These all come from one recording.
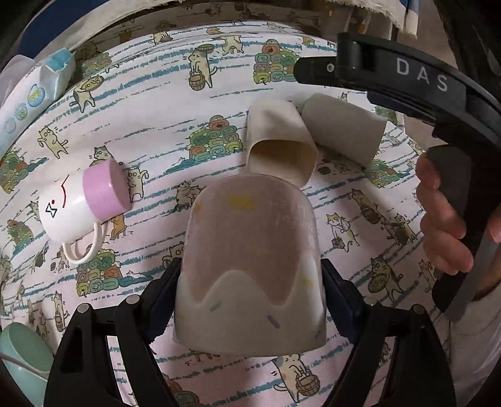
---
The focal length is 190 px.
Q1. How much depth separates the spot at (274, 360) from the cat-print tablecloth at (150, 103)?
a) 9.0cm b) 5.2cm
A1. b

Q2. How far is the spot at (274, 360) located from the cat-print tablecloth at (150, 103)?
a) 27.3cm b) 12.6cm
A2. a

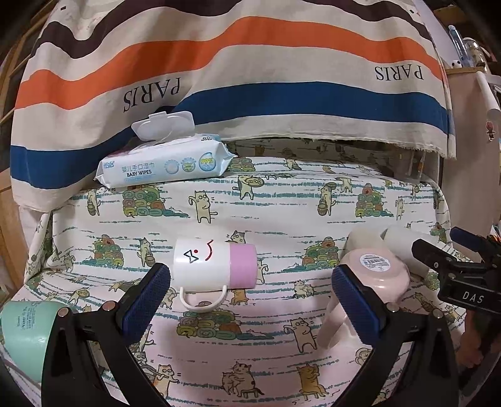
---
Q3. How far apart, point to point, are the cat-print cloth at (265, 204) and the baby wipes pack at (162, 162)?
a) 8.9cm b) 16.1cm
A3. b

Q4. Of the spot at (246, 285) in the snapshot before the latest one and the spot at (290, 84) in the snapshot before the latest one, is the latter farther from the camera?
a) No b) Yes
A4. b

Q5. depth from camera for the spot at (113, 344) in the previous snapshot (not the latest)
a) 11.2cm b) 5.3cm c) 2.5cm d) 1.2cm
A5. a

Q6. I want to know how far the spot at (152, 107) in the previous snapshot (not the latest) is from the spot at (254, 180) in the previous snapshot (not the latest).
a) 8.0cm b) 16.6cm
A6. b

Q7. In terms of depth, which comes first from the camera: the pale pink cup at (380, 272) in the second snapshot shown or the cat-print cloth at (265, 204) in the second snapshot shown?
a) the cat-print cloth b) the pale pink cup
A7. b

